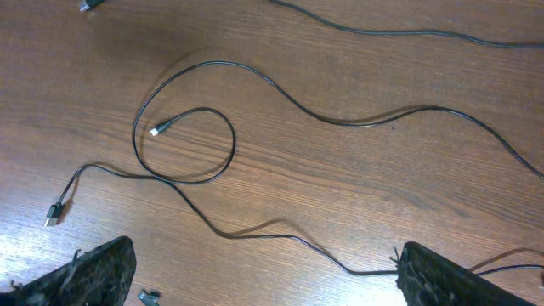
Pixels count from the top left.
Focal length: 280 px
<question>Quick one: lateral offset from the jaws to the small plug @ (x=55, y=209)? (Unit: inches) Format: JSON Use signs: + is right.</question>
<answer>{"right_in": -11.1}</answer>
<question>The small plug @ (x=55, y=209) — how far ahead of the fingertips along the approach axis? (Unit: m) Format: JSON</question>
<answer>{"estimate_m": 0.221}</answer>
